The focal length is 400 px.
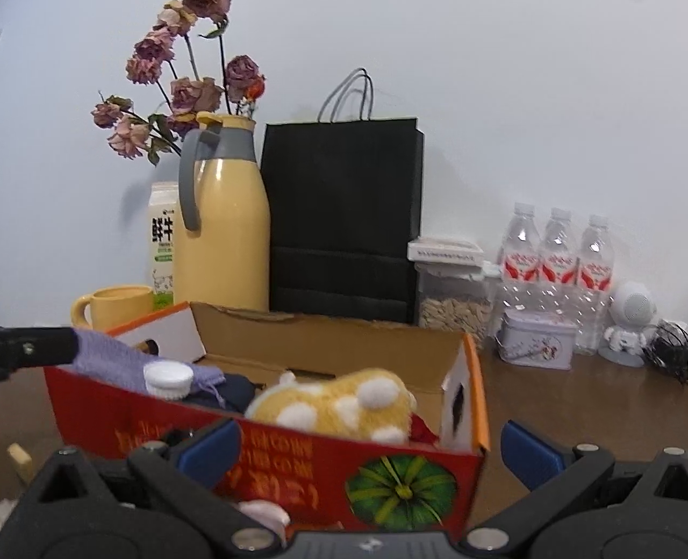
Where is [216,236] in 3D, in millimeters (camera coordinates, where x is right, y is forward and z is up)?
(-161, 487, 56)

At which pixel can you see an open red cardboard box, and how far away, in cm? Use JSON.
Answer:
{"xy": [318, 472], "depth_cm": 19.5}

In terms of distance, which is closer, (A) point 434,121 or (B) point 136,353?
(B) point 136,353

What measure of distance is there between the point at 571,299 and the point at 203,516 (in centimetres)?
61.8

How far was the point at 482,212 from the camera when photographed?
0.63 m

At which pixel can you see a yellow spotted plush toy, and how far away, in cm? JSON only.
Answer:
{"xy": [334, 405], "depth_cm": 22.5}

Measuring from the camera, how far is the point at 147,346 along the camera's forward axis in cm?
37.9

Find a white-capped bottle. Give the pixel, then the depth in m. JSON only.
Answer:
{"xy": [167, 378], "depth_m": 0.269}

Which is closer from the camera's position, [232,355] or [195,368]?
[195,368]

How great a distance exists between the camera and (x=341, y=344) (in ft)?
1.39

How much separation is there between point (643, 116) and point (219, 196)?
0.69 metres

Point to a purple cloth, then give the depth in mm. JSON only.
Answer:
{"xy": [119, 356], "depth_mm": 298}

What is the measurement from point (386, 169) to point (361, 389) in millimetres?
394

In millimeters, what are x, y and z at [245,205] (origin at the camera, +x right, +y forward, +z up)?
(-128, 502, 98)

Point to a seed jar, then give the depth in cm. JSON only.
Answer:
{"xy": [452, 294], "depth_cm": 53.7}

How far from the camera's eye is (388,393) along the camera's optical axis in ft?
0.74

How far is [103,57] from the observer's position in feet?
2.73

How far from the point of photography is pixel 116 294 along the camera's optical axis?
0.52 meters

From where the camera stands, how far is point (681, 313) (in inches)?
20.89

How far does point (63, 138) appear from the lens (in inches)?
35.88

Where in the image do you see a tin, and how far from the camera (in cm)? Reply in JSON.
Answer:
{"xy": [536, 348], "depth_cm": 49.5}

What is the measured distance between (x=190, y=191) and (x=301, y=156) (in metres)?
0.21
